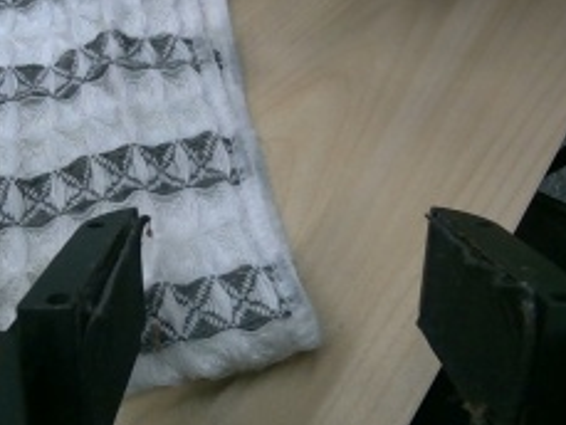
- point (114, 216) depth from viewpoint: 8.9 centimetres
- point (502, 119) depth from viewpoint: 16.1 centimetres
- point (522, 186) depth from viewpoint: 15.2 centimetres
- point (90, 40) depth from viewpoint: 13.9 centimetres
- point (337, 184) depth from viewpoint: 14.2 centimetres
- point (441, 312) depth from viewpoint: 9.3 centimetres
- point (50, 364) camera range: 6.3 centimetres
